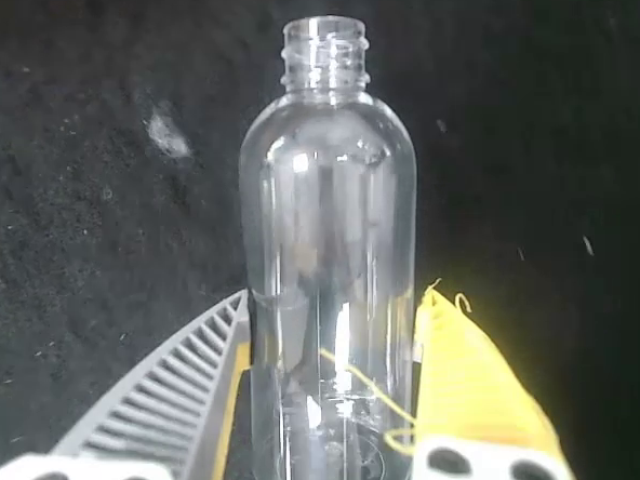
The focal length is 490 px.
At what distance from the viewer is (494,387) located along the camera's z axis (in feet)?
0.304

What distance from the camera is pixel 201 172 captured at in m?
0.147

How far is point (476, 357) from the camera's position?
0.333 ft

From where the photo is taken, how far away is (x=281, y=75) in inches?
5.52

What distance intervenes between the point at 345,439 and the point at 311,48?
89mm

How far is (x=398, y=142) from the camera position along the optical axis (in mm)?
113

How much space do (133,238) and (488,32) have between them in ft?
0.390

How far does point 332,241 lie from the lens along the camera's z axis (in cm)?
11.0

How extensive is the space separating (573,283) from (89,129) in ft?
0.494

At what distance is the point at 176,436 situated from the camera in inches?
3.31

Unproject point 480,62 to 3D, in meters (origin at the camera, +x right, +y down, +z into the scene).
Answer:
(0.044, -0.049, 0.137)

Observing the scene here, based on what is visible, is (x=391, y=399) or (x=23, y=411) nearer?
(x=391, y=399)

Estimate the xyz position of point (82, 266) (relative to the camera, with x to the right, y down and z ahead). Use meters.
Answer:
(-0.075, 0.008, 0.155)

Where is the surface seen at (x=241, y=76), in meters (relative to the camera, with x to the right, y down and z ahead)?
(-0.023, -0.047, 0.141)

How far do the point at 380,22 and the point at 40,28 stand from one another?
0.099 m

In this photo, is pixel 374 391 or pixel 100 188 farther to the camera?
pixel 100 188

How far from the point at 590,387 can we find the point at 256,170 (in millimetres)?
119

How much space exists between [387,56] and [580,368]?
10.8cm

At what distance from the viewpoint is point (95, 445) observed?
0.258 ft

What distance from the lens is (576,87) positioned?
0.136 meters
